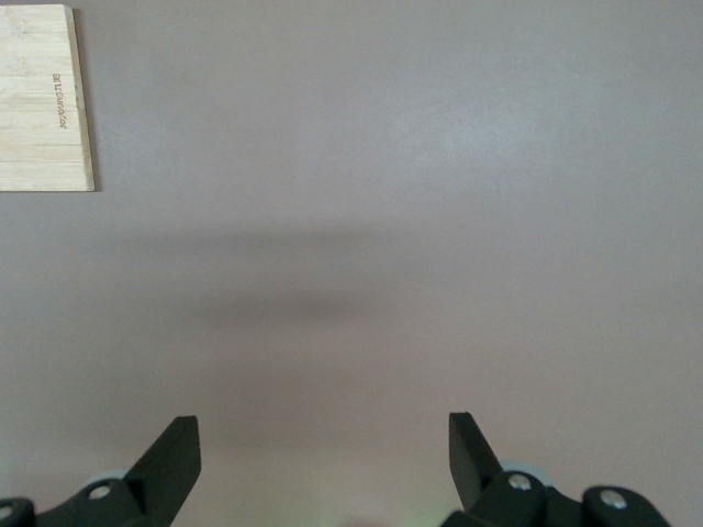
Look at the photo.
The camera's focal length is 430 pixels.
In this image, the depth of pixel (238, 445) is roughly 67.4 centimetres.
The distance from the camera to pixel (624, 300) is 57.4 centimetres.
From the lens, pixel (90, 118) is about 58.0 centimetres away.
